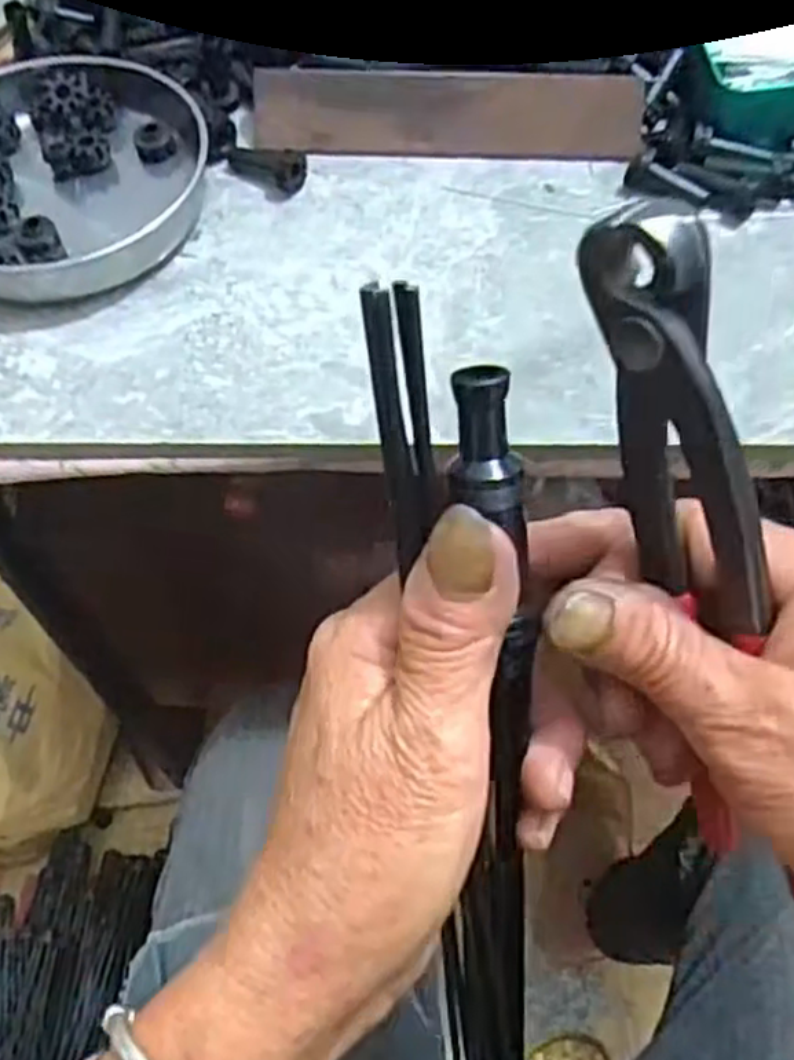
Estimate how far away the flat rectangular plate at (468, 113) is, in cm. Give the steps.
Edge pixels: (250, 111), (641, 118)
Actual size ~ 18.5 cm
Size in pixels = sqrt((641 - 250)**2 + (118 - 111)**2) = 391 px
Focal length ~ 940 px
Distance = focal length * actual size / size in pixels = 940 * 18.5 / 391 = 44.5 cm
